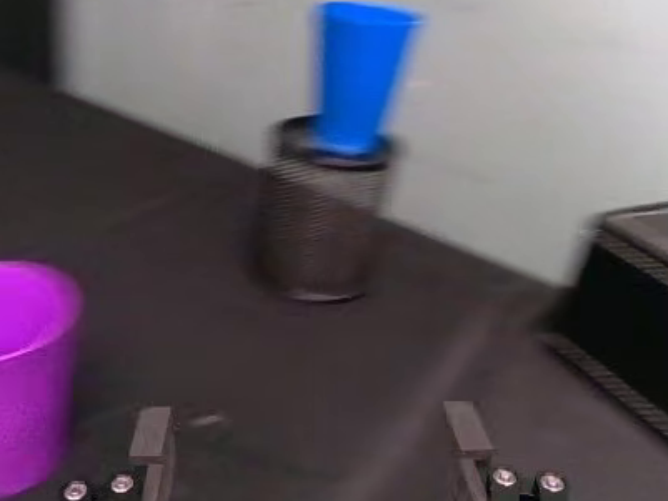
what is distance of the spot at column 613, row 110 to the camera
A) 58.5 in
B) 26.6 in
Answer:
B
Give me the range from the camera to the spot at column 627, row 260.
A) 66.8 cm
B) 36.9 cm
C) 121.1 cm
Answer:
B
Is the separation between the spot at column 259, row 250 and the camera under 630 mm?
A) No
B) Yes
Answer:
B
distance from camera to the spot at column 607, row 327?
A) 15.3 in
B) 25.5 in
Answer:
A
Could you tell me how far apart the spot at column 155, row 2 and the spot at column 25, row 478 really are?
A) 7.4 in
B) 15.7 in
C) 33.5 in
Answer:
C
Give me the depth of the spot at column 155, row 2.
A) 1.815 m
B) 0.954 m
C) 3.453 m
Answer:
B
